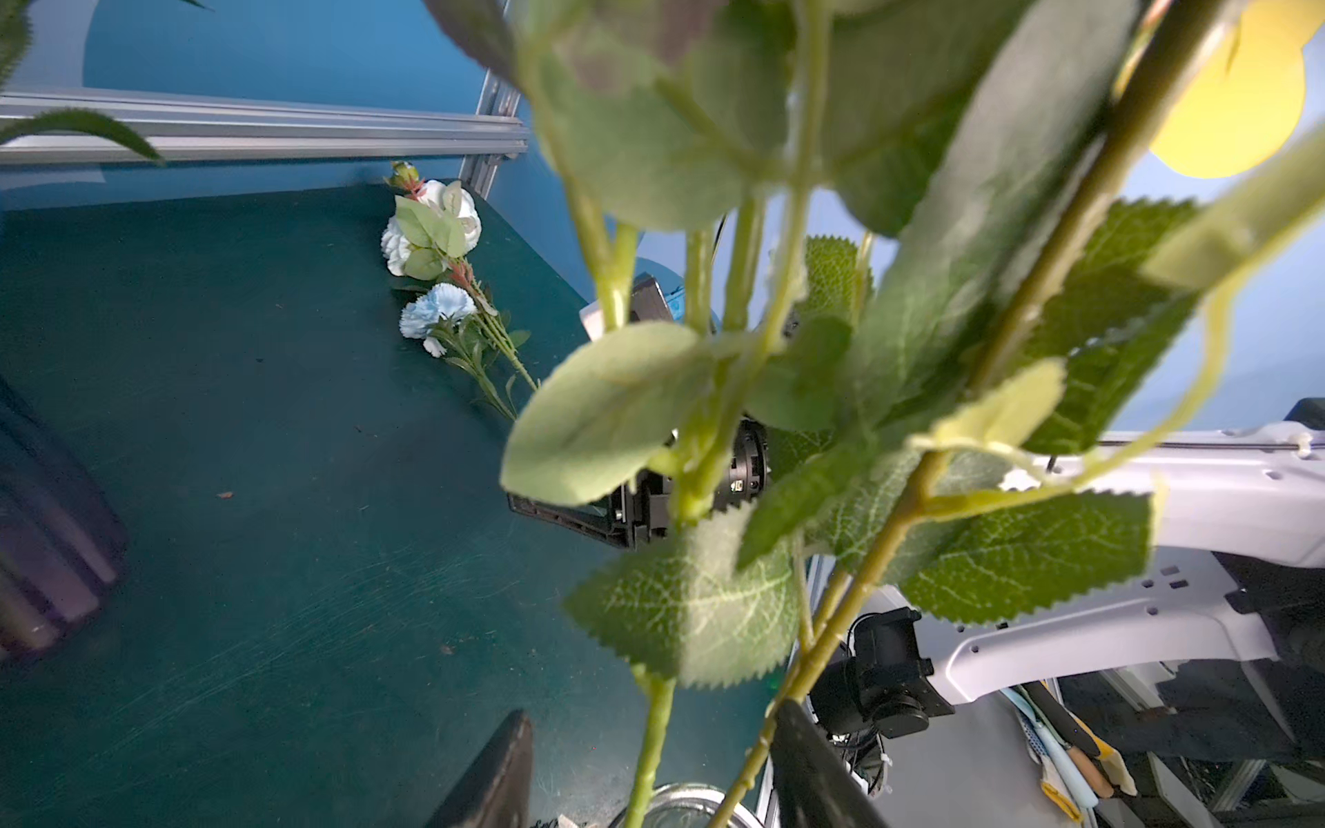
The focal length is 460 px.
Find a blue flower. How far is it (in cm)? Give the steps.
Location: (444, 303)
Edge pixels: (400, 330), (465, 292)
Apparent size = sqrt((465 - 400)^2 + (330 - 292)^2) = 75 px
Actual size: about 7.0 cm
Distance = focal length * actual size / apparent size = 460 * 7.0 / 75 = 42.9 cm
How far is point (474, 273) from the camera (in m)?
0.56
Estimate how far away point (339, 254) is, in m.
0.46
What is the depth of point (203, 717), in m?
0.25
